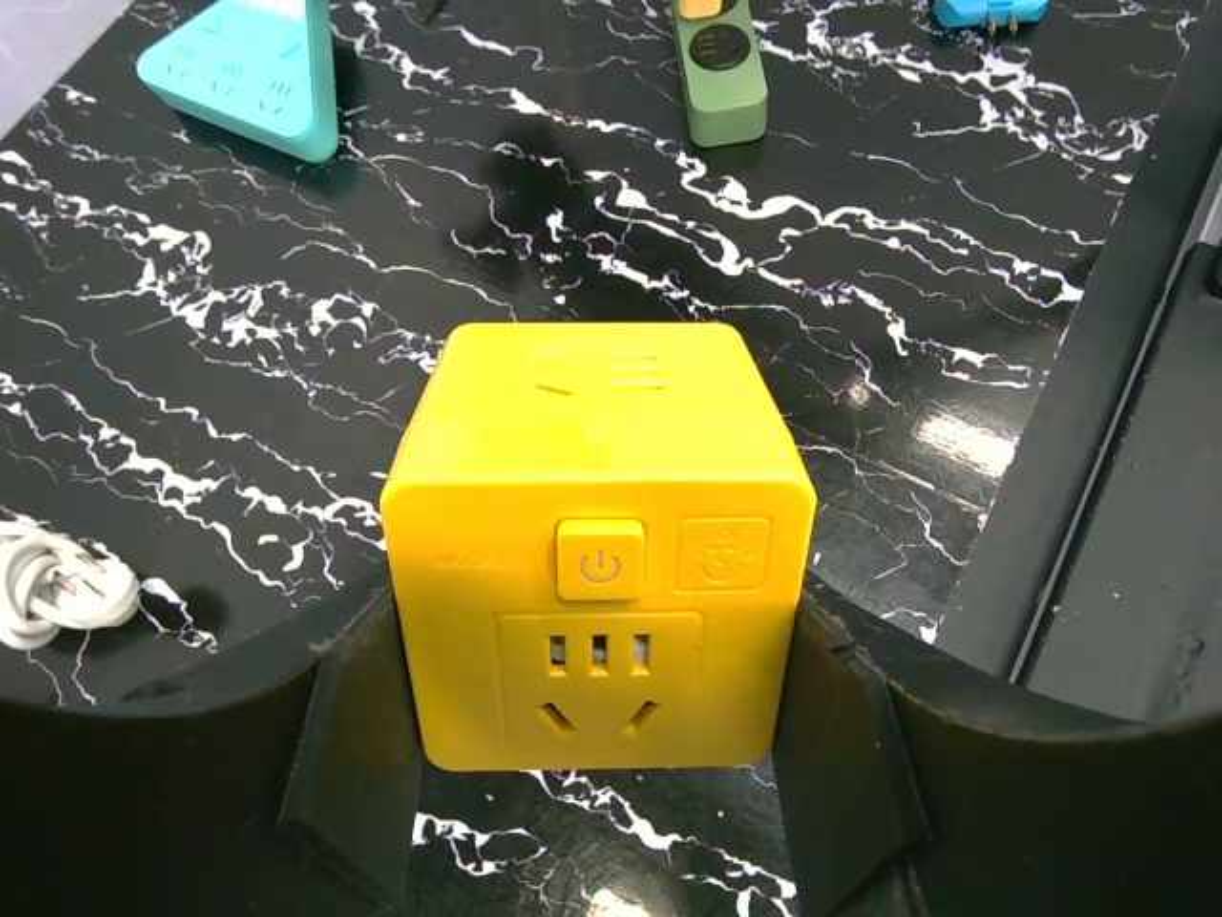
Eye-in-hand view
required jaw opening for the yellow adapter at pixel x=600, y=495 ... 5.8 cm.
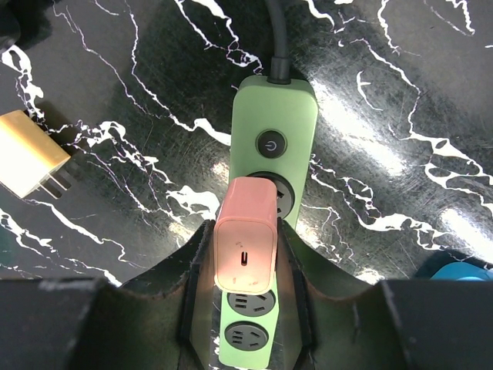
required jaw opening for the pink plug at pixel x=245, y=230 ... 2.8 cm.
